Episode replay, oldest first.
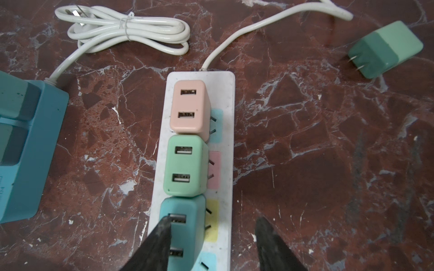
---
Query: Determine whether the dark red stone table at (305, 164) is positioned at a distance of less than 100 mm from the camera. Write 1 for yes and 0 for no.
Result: 0
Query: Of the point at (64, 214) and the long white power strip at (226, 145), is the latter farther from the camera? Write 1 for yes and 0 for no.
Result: 0
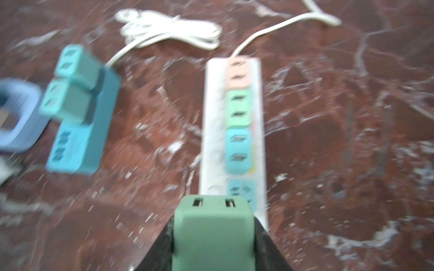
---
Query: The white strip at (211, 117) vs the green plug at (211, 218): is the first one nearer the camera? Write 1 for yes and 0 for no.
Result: 0
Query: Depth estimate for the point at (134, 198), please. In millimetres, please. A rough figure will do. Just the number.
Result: 217
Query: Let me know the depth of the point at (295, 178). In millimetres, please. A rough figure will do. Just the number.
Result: 212
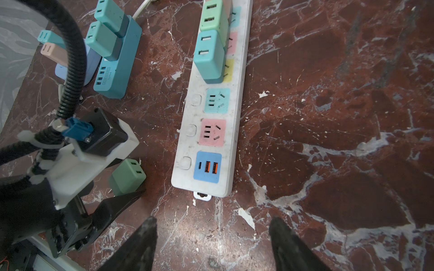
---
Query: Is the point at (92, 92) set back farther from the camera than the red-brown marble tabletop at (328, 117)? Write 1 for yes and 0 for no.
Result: 1
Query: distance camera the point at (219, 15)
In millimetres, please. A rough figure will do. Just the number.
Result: 182
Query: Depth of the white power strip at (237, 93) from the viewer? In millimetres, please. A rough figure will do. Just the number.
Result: 203
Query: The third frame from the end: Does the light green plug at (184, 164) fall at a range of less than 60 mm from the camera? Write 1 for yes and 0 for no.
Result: 0
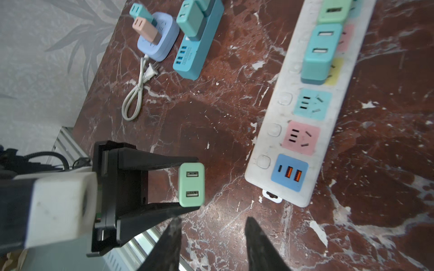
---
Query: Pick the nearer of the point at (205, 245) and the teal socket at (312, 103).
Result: teal socket at (312, 103)
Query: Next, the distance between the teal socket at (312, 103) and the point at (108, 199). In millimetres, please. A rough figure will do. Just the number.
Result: 247
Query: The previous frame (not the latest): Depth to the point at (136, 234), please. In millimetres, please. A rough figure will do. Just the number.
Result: 78
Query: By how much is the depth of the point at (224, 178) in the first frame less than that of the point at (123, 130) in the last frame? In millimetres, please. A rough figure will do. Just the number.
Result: 258
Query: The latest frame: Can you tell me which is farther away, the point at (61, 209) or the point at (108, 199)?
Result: point at (108, 199)
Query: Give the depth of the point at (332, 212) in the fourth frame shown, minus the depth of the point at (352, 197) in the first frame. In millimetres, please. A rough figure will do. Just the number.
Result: 27
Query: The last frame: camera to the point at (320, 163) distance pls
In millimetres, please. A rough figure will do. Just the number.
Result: 176
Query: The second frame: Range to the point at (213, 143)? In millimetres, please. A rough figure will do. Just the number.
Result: 201
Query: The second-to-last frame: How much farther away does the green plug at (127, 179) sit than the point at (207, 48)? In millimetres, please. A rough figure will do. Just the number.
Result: 57
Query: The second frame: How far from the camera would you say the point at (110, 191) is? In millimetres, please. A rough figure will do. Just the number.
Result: 222
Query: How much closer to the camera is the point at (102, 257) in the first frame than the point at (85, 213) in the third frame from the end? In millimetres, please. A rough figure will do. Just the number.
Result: 44
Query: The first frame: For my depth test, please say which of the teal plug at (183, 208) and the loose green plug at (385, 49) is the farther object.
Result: loose green plug
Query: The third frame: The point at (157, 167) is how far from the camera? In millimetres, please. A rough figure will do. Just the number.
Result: 253
